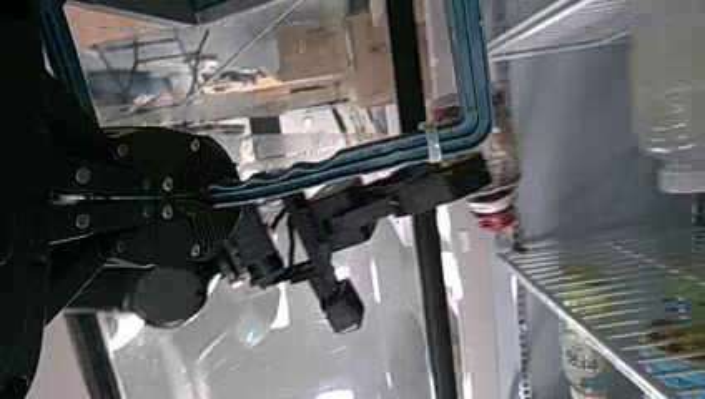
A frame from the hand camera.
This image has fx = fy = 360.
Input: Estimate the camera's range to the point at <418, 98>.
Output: around 51.0 centimetres
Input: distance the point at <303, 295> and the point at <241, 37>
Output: around 39.8 centimetres
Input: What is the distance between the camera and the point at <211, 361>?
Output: around 57.9 centimetres
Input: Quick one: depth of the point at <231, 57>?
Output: around 52.1 centimetres
